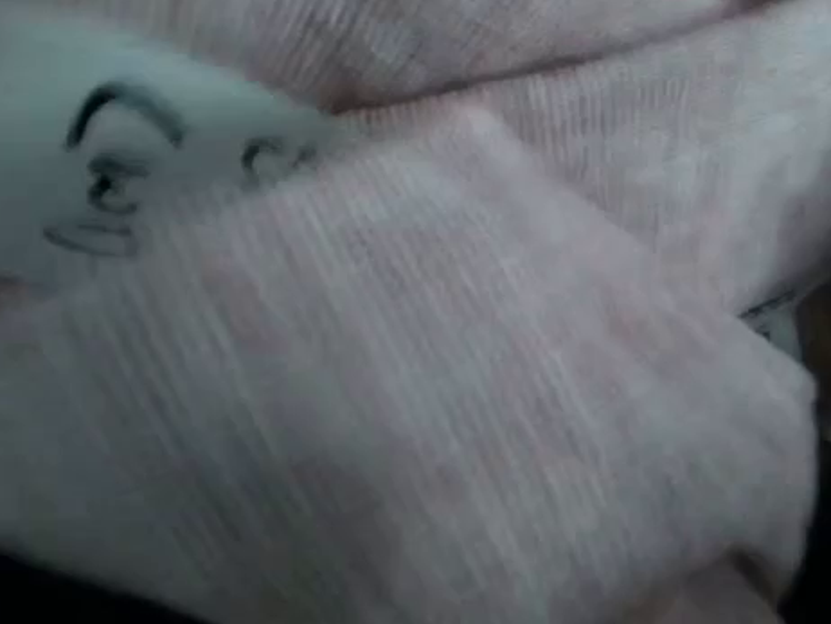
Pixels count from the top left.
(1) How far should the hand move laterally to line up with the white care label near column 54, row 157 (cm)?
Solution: That's 5.0 cm left.
